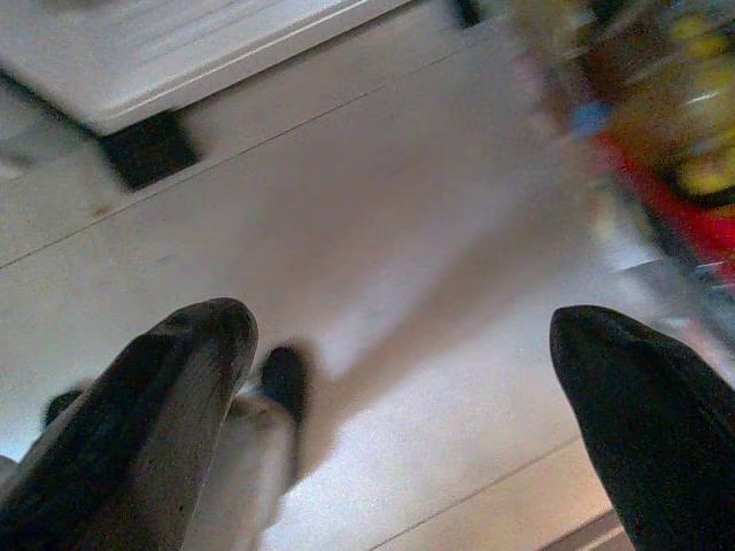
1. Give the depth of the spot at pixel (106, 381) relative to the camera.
6.7 cm
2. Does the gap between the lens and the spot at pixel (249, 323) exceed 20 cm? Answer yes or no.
No
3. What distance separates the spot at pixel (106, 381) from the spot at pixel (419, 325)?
60.3 cm
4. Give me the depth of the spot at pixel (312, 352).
65.8 cm
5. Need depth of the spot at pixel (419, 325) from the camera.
65.6 cm
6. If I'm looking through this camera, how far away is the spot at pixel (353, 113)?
65.8 cm
